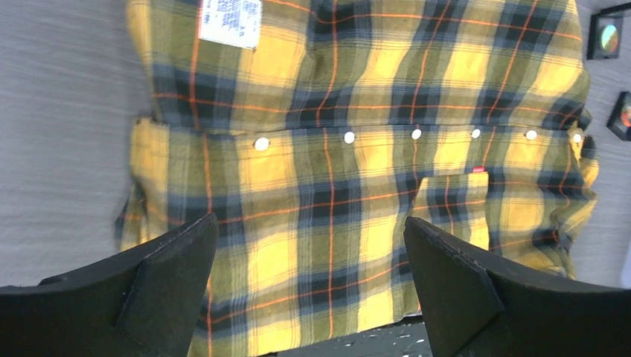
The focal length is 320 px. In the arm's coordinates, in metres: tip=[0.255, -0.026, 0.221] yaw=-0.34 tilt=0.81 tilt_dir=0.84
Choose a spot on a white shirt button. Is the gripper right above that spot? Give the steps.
White shirt button: pixel (261, 144)
Spot straight below the gripper: (242, 174)
Gap right in the image ~ 0.022 m
Gap up in the image ~ 0.029 m
Image right, in the arm's axes = (cos(yaw), sin(yaw)) = (cos(-0.34), sin(-0.34)) = (0.943, -0.333)
Image up, in the arm's axes = (-sin(yaw), cos(yaw)) = (0.333, 0.943)
Move = gap right * image right + gap up * image up = 0.022 * (0.943, -0.333) + 0.029 * (0.333, 0.943) = (0.030, 0.020) m
Goal = tip + move = (0.255, -0.026) + (0.030, 0.020) = (0.285, -0.006) m
Distance to move = sqrt(0.030**2 + 0.020**2) = 0.036 m
Lined up (within 0.02 m)? 0.036 >= 0.02, so no
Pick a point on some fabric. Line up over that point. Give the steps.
Fabric: pixel (373, 68)
Spot straight below the gripper: (242, 174)
Gap right in the image ~ 0.138 m
Gap up in the image ~ 0.109 m
Image right, in the arm's axes = (cos(yaw), sin(yaw)) = (cos(-0.34), sin(-0.34)) = (0.943, -0.333)
Image up, in the arm's axes = (-sin(yaw), cos(yaw)) = (0.333, 0.943)
Move = gap right * image right + gap up * image up = 0.138 * (0.943, -0.333) + 0.109 * (0.333, 0.943) = (0.166, 0.057) m
Goal = tip + move = (0.255, -0.026) + (0.166, 0.057) = (0.421, 0.031) m
Distance to move = sqrt(0.166**2 + 0.057**2) = 0.176 m
Lined up already (within 0.02 m)? 0.176 >= 0.02, so no
